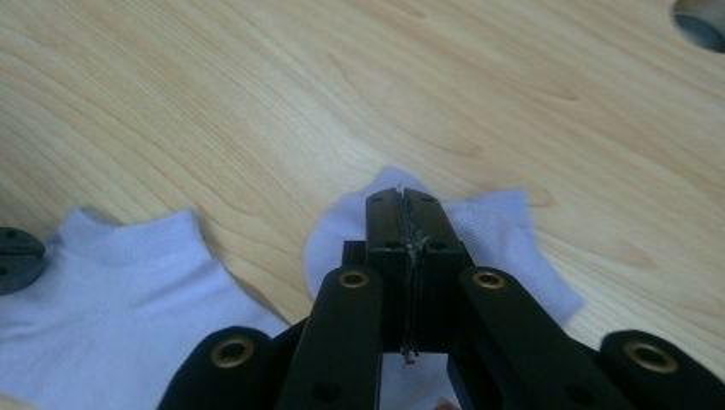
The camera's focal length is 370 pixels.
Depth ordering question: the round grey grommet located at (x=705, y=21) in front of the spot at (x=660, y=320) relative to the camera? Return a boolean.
false
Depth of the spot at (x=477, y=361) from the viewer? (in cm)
approx. 6.7 centimetres
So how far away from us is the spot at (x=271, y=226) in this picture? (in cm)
approx. 17.1 centimetres
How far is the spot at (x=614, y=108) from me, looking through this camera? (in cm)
approx. 19.8 centimetres
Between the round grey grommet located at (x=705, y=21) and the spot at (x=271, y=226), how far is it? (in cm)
approx. 28.0 centimetres
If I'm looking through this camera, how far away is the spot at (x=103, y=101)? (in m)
approx. 0.194 metres
